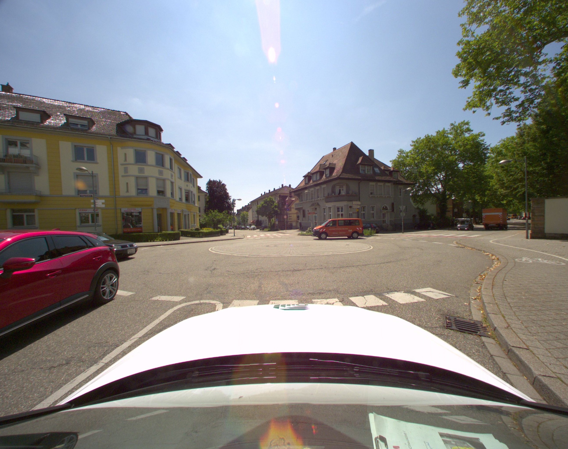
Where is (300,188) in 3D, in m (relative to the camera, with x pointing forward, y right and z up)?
(42.30, 2.40, 6.74)

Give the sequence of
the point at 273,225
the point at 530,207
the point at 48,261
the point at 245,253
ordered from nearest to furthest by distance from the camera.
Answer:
the point at 48,261
the point at 245,253
the point at 530,207
the point at 273,225

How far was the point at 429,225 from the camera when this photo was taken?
37.2m

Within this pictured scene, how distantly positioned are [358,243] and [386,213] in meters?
24.7

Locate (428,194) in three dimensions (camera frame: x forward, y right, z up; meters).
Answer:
(40.88, 27.06, 5.49)

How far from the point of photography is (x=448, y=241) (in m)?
15.0

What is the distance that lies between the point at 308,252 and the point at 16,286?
837 centimetres

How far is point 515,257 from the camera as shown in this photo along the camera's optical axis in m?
7.85

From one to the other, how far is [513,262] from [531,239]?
11.8m

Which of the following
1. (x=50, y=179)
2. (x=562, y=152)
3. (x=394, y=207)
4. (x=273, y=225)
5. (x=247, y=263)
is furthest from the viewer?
(x=273, y=225)

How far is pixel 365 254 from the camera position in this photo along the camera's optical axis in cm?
933

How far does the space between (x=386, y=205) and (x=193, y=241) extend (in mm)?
30682

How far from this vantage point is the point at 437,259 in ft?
26.6

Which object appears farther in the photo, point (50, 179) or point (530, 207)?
point (50, 179)

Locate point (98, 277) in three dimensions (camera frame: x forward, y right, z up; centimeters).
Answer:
(405, -360, -101)

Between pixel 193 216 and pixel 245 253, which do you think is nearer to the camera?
pixel 245 253

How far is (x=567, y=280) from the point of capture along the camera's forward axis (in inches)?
188

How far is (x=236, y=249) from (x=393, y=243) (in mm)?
10112

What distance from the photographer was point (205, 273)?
657 centimetres

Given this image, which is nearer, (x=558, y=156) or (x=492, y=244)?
(x=492, y=244)

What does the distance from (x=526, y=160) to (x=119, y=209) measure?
3624 cm

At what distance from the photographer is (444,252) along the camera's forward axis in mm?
9959

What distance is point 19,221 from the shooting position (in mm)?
20178
